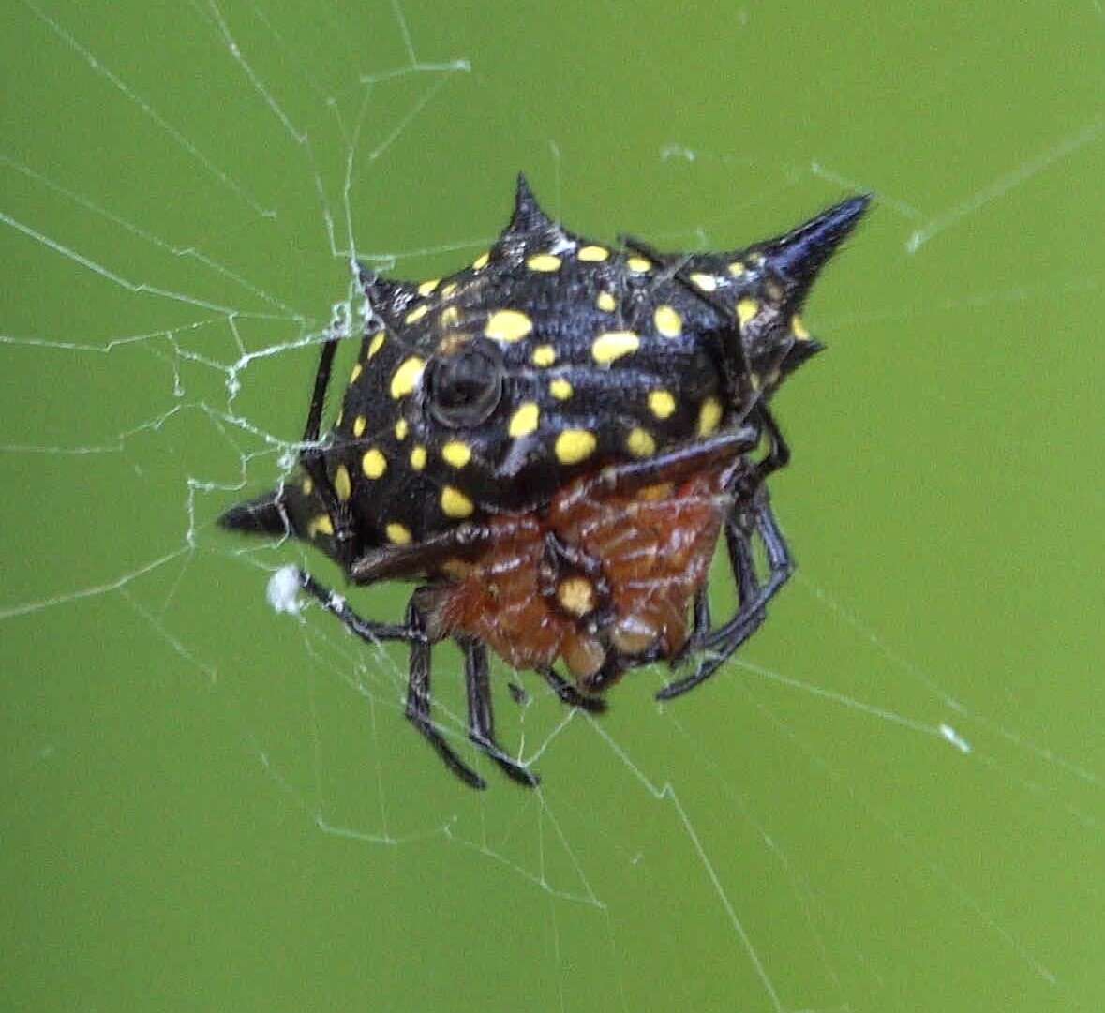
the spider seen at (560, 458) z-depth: 33 millimeters
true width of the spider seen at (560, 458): 11 millimeters
